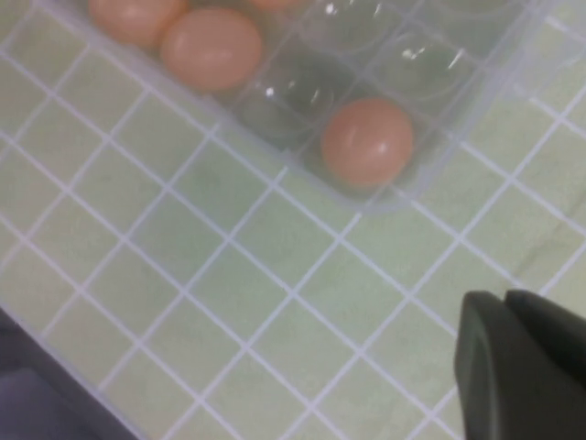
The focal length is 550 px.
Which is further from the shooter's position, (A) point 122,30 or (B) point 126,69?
(B) point 126,69

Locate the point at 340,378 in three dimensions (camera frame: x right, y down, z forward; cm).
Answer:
(3.0, 8.4, 30.5)

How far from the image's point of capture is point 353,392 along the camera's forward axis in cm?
30.3

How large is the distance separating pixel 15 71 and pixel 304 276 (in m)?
0.231

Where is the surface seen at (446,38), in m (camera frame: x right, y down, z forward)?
(0.089, -0.103, 0.308)

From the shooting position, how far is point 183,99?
337mm

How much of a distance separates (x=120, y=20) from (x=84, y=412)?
225 millimetres

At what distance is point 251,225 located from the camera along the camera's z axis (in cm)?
32.2

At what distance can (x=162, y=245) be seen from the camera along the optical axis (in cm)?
33.2

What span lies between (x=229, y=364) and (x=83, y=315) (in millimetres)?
96

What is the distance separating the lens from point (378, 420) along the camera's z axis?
0.299 meters

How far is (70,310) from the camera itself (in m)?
0.339

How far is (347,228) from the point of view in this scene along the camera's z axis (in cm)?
31.1

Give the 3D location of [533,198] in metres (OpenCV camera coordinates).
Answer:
(0.131, -0.015, 0.295)

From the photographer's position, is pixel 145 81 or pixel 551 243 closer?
pixel 551 243

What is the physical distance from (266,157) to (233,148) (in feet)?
0.068

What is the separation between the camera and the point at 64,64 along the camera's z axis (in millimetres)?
355

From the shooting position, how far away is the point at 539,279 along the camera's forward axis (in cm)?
29.1

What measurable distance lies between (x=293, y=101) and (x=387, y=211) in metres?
0.084

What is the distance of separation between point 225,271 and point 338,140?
10.0 cm
